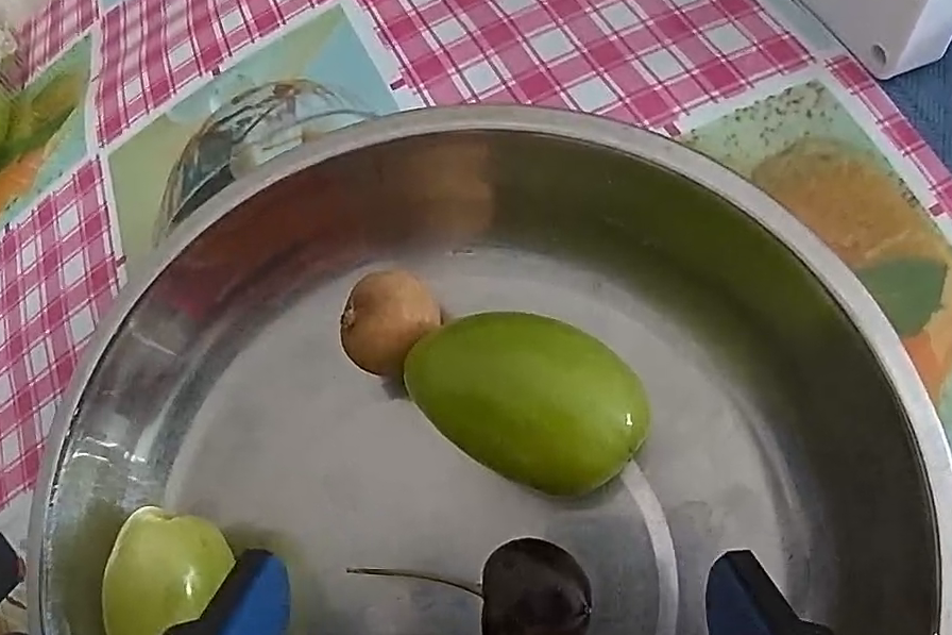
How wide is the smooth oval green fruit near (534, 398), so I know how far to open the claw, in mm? I'd say 35 mm.
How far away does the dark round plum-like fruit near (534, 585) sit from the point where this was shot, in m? Estimated at 0.134 m.
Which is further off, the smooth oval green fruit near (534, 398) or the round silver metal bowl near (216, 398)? The round silver metal bowl is the farther one.
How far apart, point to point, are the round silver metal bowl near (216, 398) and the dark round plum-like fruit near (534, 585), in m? The distance is about 0.110 m.
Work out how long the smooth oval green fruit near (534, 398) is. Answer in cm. I make the smooth oval green fruit near (534, 398) about 5.1 cm.
